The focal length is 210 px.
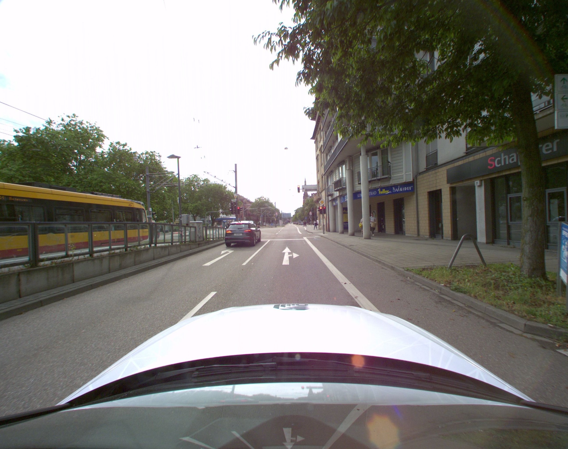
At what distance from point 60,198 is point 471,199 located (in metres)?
21.4

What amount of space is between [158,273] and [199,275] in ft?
4.75

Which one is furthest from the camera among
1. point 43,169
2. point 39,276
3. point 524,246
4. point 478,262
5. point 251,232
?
point 43,169

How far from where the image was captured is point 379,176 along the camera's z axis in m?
16.4

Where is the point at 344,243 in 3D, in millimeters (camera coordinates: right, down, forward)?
(3517, 1214, 13300)

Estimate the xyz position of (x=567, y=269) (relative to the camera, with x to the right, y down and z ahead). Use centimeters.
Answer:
(384, 63, 293)

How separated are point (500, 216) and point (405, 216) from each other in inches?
258

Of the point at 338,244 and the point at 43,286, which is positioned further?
the point at 338,244

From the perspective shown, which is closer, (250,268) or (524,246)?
(524,246)

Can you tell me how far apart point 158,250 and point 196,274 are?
3.10 meters

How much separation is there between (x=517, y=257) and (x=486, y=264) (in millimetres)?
1739

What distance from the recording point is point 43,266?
15.1 ft

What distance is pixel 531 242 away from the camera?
4.01 metres

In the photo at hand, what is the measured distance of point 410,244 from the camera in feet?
35.8

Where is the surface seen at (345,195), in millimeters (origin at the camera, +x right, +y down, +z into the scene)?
(5576, -2593, 20452)

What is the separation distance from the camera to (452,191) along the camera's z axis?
1177 centimetres

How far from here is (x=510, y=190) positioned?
9.83 meters

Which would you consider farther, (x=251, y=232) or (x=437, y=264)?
(x=251, y=232)

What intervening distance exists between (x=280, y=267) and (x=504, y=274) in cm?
549

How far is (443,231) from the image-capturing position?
40.8ft

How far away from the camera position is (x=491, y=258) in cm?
666

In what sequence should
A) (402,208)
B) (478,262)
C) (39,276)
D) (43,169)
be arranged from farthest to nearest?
(43,169), (402,208), (478,262), (39,276)

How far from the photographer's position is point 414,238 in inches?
532
